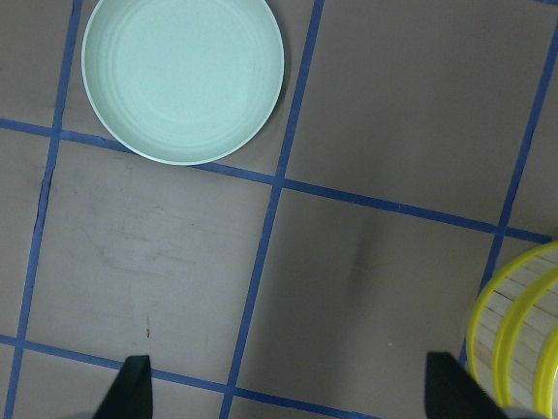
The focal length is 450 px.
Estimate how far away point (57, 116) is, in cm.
47.6
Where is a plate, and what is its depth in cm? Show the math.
Location: (184, 55)
Edges: (81, 66), (283, 66)
Span in the image = 283 − 81 = 202 px
Real span ≈ 20.2 cm
Distance from the camera = focal length × real span / span in the image = 450 × 20.2 / 202 = 45.0 cm
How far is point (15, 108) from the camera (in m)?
0.476
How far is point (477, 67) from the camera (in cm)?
46.0
